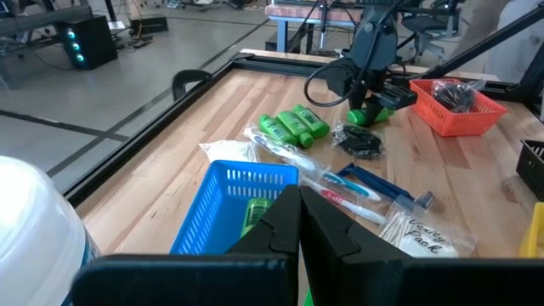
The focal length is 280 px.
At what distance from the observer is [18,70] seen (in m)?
3.26

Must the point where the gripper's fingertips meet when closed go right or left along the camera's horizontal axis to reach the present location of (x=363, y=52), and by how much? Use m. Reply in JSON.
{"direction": "right", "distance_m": 0.121}

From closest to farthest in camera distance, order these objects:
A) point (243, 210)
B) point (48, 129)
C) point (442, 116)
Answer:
point (243, 210) → point (442, 116) → point (48, 129)

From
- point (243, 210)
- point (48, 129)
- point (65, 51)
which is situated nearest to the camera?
point (243, 210)

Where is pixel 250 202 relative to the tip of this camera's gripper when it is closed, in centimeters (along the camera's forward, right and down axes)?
(23.9, -4.0, 4.0)

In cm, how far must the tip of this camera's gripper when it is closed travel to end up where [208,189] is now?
25.1

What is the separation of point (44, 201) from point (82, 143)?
2420mm

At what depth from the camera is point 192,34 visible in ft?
15.74

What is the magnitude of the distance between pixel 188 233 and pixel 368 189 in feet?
0.82

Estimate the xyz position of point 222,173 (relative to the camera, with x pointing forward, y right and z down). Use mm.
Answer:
(367, -69, 24)

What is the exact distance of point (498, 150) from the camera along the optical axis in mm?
492

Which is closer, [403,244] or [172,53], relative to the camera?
[403,244]

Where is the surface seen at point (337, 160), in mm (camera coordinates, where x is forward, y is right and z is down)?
(465, 107, 8)

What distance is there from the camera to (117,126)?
2.31m

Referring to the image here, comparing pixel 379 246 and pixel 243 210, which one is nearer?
pixel 379 246

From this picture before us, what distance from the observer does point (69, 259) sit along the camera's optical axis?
0.10 meters

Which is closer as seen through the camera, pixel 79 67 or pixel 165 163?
pixel 165 163

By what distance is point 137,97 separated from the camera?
2.78m

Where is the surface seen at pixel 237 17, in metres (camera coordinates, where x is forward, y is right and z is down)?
(5.717, -0.758, -2.887)

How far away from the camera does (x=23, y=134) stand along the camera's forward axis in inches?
85.67

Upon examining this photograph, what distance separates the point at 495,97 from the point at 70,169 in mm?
2248

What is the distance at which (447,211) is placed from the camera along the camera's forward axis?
375mm

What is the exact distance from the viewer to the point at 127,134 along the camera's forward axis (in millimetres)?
2202

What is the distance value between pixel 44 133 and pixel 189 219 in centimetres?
259.9

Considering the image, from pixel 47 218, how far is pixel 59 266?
0.059 ft

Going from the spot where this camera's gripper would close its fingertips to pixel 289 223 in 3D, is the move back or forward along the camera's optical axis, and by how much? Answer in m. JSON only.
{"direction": "back", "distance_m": 0.038}

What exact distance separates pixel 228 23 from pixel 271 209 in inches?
234.25
